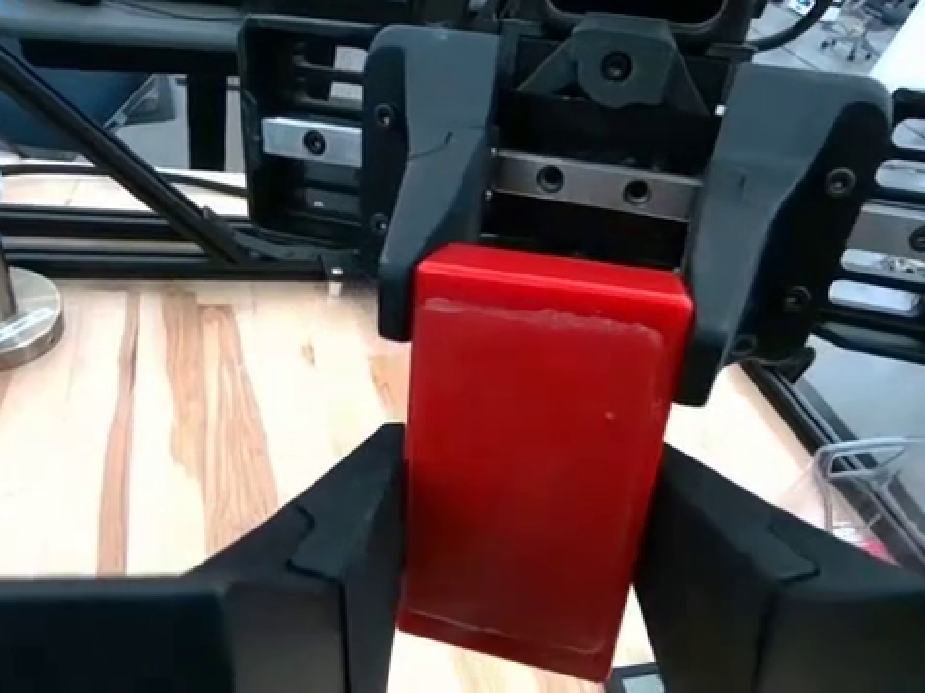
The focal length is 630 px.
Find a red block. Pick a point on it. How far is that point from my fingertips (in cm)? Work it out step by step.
Where the fingertips would meet: at (517, 453), depth: about 10.9 cm
Red block: at (552, 333), depth: about 8.1 cm
Ahead = object depth - fingertip depth = 8.1 - 10.9 = -2.8 cm
Right of the fingertips: about 0.2 cm
Down from the fingertips: about -2.0 cm
Total distance = sqrt(ahead^2 + right^2 + down^2) = sqrt((-2.8)^2 + 0.2^2 + (-2.0)^2) = 3.4 cm
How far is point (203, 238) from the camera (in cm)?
53.1
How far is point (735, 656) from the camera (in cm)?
6.6
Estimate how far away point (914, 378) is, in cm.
249.4
